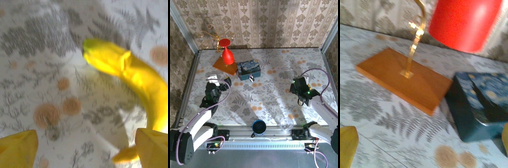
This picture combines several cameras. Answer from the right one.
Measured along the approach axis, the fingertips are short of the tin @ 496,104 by 15.2 centimetres.
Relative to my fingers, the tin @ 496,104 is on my right.
